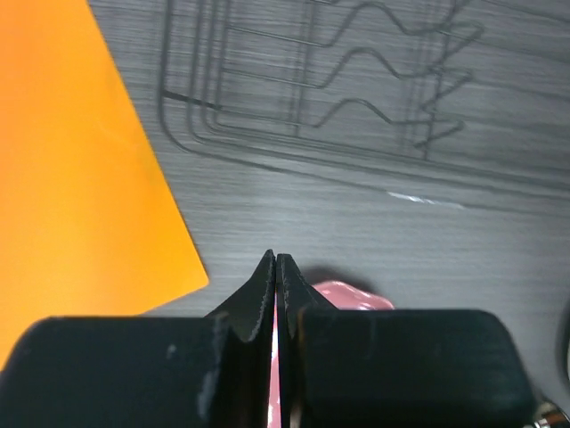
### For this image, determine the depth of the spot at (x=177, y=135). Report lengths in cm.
That's 27.9 centimetres.

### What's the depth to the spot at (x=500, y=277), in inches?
About 13.5 inches.

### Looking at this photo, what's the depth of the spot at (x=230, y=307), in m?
The depth is 0.088 metres.

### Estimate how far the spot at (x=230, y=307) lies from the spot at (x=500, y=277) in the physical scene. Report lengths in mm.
343 millimetres

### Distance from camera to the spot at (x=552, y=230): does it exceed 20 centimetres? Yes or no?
Yes

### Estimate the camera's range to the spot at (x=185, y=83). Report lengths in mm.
The camera is 273 millimetres from the spot at (x=185, y=83).

